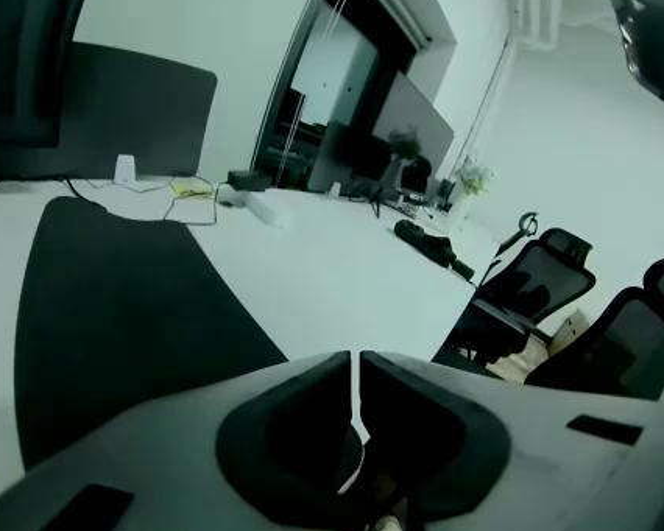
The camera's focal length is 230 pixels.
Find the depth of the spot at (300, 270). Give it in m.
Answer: 0.392 metres
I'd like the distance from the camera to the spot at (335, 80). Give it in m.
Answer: 0.984 metres
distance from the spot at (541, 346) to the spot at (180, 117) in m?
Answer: 3.594 metres
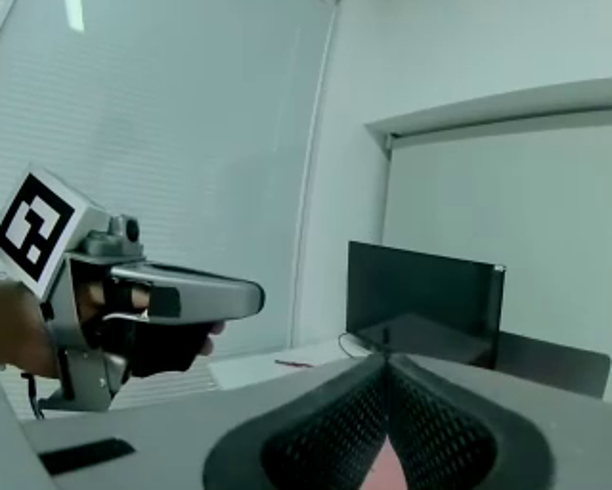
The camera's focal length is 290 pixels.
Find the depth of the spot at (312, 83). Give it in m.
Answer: 1.259 metres
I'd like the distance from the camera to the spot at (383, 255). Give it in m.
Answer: 1.024 metres
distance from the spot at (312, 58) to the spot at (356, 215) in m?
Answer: 0.814 metres
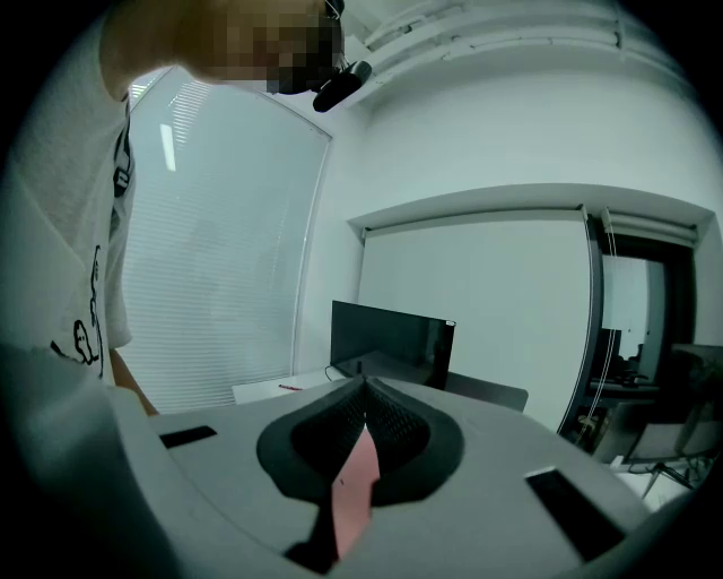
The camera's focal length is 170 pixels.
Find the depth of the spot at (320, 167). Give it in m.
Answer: 1.065 metres
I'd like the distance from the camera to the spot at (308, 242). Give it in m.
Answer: 1.061 metres
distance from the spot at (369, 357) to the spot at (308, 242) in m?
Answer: 0.795 metres
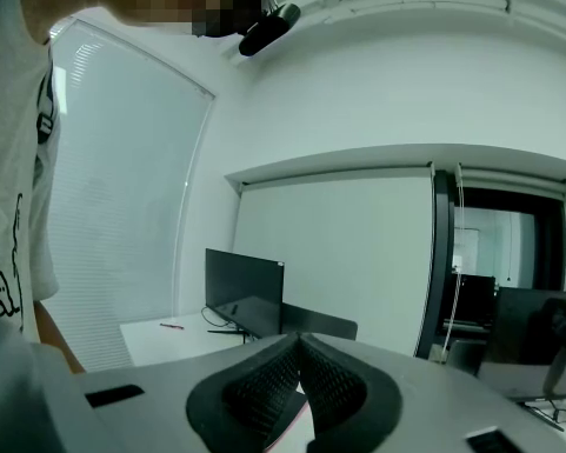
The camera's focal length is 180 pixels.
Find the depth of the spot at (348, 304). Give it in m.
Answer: 0.853 metres
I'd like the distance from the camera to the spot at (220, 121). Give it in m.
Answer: 1.407 metres
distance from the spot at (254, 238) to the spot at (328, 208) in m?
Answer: 0.581 metres
